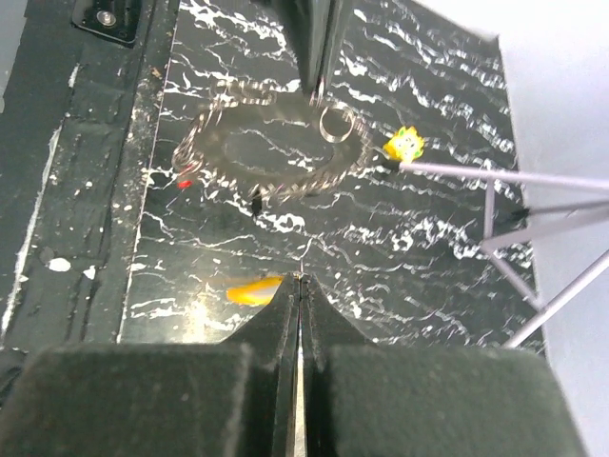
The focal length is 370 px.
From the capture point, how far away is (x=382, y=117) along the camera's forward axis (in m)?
0.63

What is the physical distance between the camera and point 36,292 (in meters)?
0.36

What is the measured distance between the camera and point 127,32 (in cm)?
46.3

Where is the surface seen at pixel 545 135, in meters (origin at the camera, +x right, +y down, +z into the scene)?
(0.487, -0.195, 0.747)

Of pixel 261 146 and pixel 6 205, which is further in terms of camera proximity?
pixel 261 146

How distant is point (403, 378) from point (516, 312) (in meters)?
0.74

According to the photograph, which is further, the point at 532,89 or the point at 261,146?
the point at 532,89

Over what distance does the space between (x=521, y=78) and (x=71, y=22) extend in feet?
2.80

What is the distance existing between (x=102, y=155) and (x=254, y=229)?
0.632ft

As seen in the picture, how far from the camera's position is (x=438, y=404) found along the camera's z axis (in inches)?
1.18

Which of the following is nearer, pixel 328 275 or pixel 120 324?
pixel 120 324

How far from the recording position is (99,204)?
0.40 m

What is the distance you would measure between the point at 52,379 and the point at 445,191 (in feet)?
2.25

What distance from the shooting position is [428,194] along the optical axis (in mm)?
635

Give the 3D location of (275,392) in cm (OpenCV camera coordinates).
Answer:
(-0.4, 2.1, 4.8)

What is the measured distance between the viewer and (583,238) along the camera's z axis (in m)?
0.66

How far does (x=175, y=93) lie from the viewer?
47.2cm
